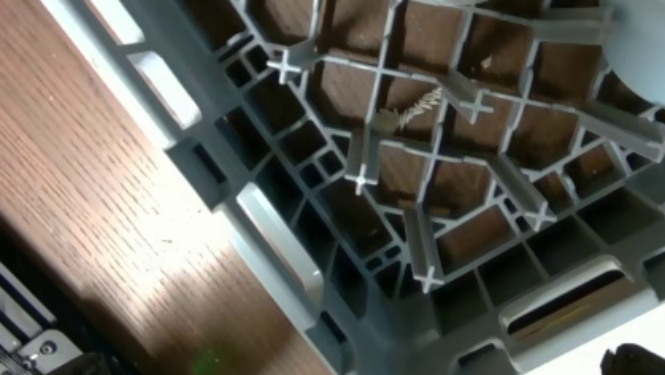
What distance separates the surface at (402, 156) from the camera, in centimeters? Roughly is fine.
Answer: 29 centimeters.
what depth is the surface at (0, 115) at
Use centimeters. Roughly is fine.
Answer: 31 centimeters.
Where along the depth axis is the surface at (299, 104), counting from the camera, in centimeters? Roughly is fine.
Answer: 28 centimeters.
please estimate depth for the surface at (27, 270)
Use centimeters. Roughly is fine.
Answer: 33 centimeters.
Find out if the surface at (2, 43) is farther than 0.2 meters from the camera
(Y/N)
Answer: Y.
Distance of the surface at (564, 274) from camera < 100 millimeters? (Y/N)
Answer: N.
